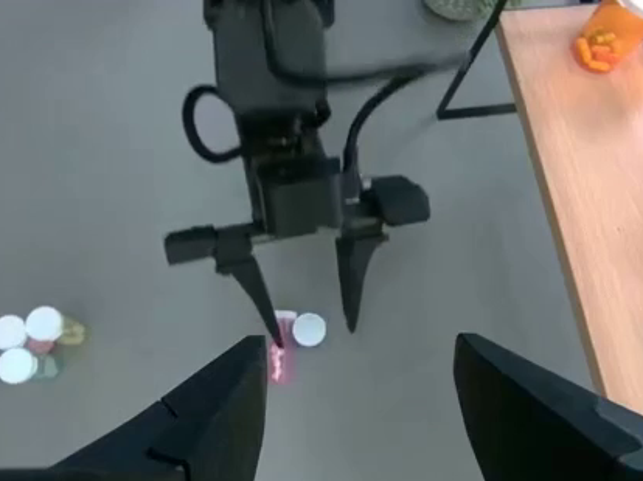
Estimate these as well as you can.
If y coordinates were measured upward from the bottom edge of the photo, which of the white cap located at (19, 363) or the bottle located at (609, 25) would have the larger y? the bottle
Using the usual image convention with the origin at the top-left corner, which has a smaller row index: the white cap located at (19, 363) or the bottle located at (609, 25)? the bottle
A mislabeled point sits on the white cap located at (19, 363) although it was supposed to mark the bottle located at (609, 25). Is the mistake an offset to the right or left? left
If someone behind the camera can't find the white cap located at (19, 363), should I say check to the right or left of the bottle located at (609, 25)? left
